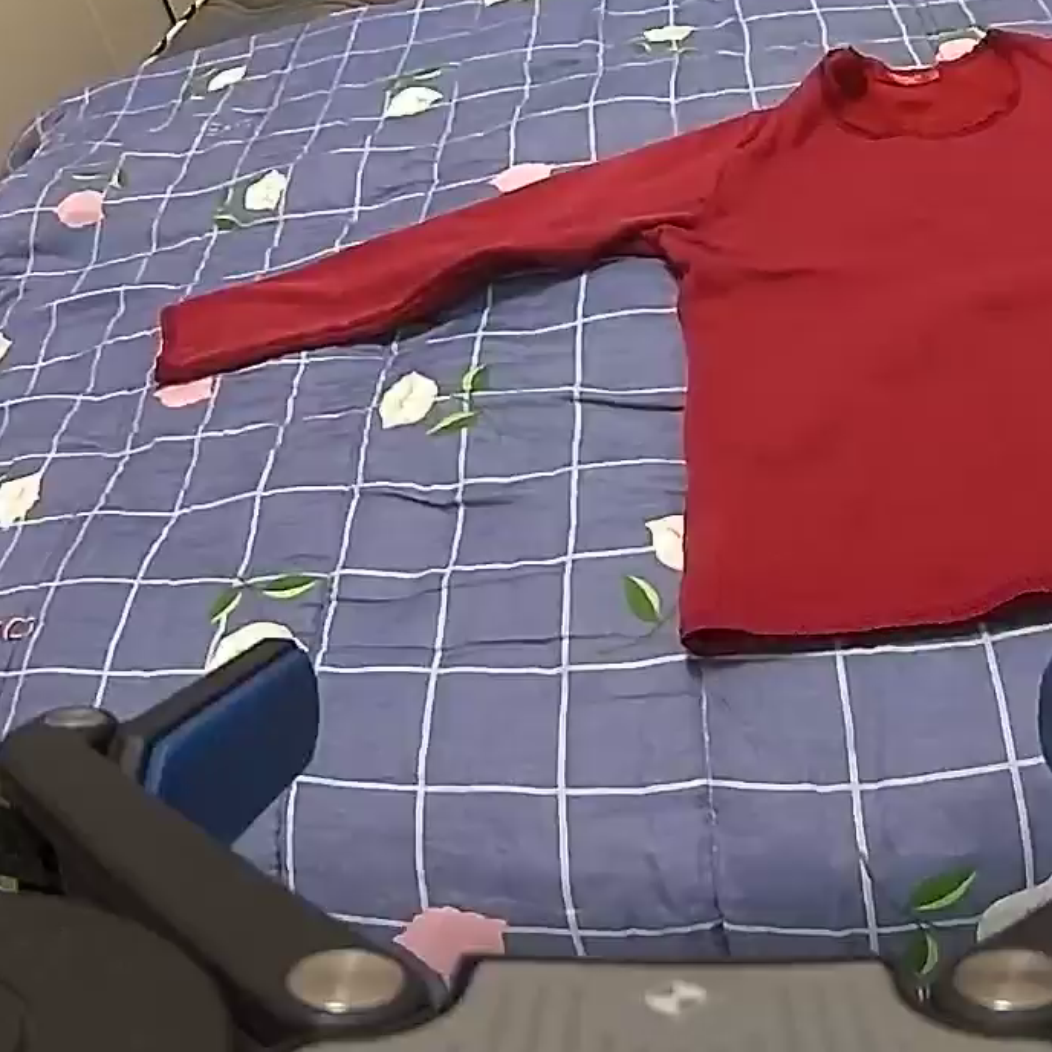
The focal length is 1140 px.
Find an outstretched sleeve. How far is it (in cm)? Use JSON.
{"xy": [597, 210], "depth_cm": 81.2}
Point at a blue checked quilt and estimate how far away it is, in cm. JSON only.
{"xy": [453, 506], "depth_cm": 64.3}
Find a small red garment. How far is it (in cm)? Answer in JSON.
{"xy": [996, 327], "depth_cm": 64.3}
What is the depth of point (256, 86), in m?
1.107
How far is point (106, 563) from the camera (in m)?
0.652
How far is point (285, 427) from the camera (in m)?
0.722
